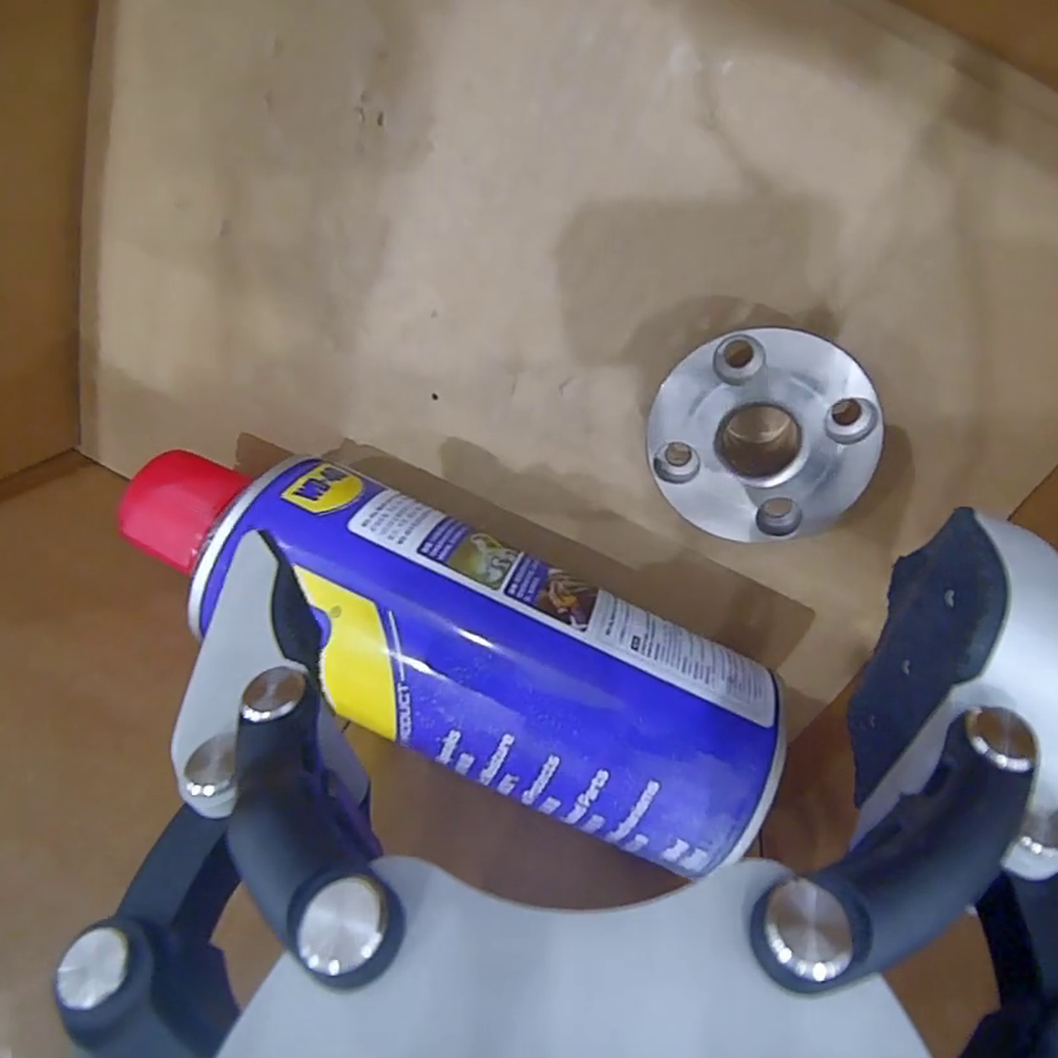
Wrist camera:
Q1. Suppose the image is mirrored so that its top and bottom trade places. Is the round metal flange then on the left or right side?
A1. right

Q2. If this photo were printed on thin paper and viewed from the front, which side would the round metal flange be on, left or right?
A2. right

